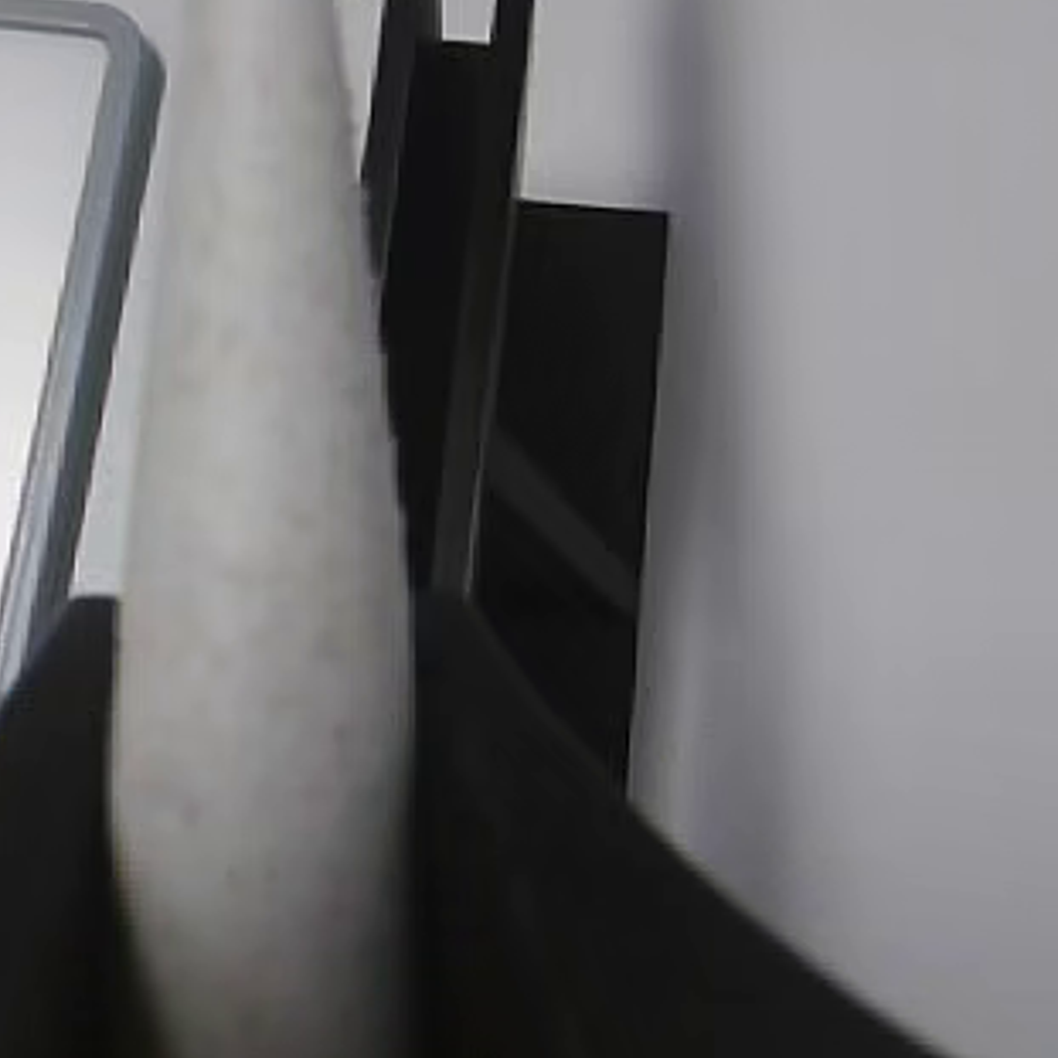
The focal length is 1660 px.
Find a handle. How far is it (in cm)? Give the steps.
Pixel: (263, 511)
Edge pixels: (123, 584), (405, 588)
Size in the image = √((405 − 123)² + (588 − 584)²) = 282 px
Actual size ≈ 1.6 cm
Distance = focal length × actual size / size in the image = 1660 × 1.6 / 282 = 9.4 cm
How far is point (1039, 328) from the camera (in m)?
0.32
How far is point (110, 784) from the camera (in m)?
0.09
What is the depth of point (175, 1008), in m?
0.08
